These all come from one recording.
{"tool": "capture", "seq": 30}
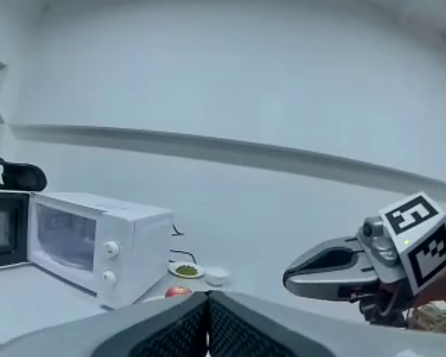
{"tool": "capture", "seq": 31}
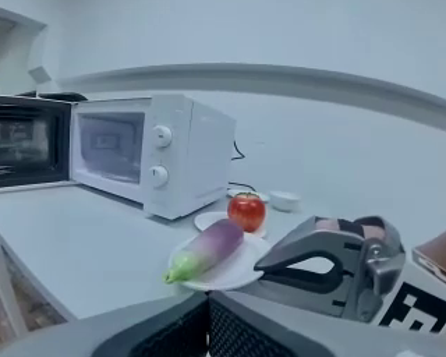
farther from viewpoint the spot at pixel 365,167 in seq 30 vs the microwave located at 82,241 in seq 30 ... spot at pixel 365,167 in seq 30
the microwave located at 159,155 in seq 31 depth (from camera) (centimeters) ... 39
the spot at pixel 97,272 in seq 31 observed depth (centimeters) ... 23
